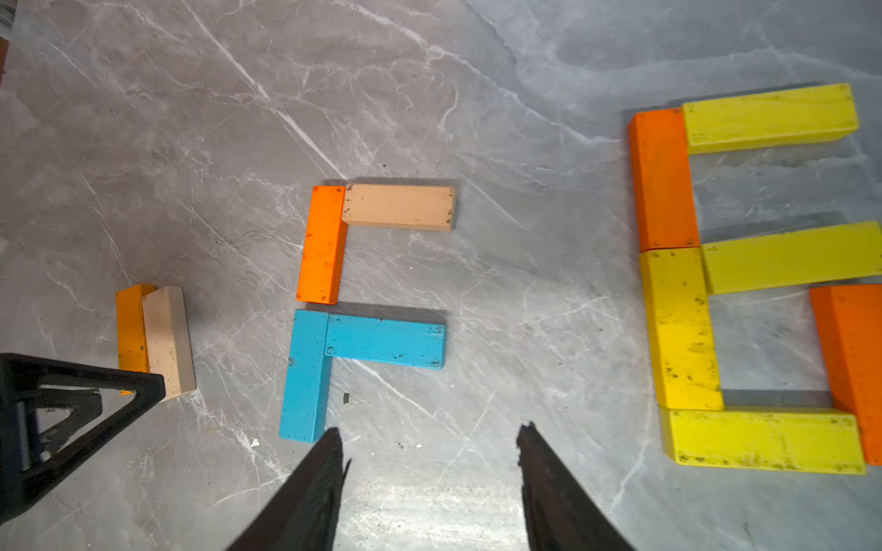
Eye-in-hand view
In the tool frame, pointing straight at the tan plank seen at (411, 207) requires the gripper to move up.
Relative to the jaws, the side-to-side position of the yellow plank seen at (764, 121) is 20.9 centimetres right.
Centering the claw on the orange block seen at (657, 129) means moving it 15.0 centimetres right and 7.4 centimetres up.
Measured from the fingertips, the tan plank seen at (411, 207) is 17.0 centimetres away.
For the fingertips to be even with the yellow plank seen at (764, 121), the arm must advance 15.3 centimetres.
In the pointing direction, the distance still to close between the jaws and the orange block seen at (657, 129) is 16.4 centimetres.
